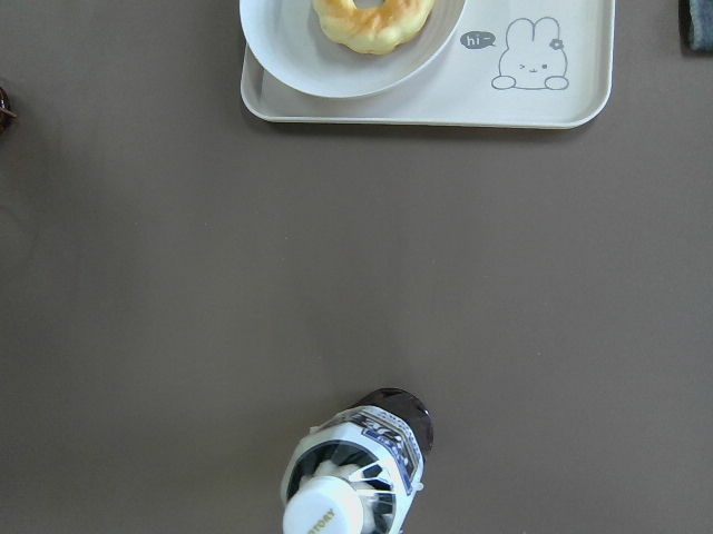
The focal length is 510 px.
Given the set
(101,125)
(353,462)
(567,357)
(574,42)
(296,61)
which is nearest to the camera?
(353,462)

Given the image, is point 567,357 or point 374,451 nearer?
point 374,451

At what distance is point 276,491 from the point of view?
40.9 cm

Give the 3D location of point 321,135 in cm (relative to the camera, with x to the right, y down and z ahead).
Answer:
(-3.1, -11.3, 44.5)

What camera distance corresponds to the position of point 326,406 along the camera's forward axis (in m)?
0.41

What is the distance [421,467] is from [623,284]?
0.21 m

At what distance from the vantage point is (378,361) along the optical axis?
0.41m

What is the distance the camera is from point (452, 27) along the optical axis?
0.41 meters

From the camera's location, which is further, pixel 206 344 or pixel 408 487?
pixel 206 344

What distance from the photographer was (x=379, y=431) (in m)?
0.25

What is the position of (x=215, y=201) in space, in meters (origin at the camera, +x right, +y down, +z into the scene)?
(-0.126, -0.056, 0.456)

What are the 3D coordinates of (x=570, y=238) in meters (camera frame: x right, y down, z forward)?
(0.163, -0.020, 0.393)

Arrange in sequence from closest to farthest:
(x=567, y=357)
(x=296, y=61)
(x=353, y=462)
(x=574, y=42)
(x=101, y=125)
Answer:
(x=353, y=462), (x=567, y=357), (x=574, y=42), (x=296, y=61), (x=101, y=125)

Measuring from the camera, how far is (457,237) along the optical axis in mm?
410

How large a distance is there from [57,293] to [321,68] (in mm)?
316

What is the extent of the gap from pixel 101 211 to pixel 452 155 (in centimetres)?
32.2

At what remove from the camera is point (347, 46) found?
43.5cm

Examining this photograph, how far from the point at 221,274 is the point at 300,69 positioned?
19.1 cm

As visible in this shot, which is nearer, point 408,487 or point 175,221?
point 408,487

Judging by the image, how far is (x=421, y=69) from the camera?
0.41 metres

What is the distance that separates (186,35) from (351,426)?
1.357ft

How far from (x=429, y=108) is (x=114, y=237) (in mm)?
304

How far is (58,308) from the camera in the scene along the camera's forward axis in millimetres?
471
